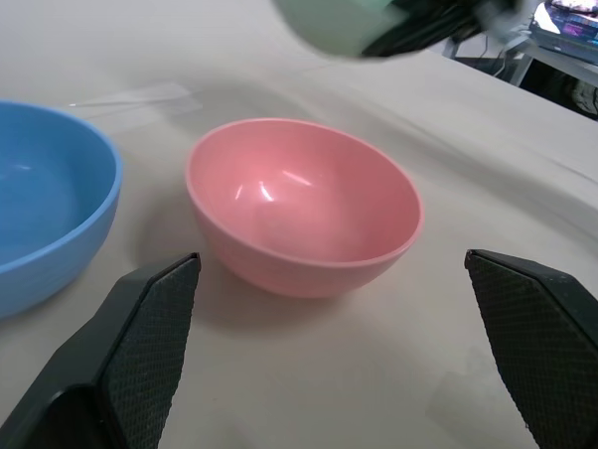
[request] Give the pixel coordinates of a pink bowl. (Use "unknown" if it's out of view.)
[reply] (303, 204)
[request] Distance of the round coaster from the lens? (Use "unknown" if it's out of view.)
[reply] unknown
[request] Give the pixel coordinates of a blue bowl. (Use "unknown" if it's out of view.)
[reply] (35, 198)
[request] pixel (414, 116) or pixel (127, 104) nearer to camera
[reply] pixel (127, 104)
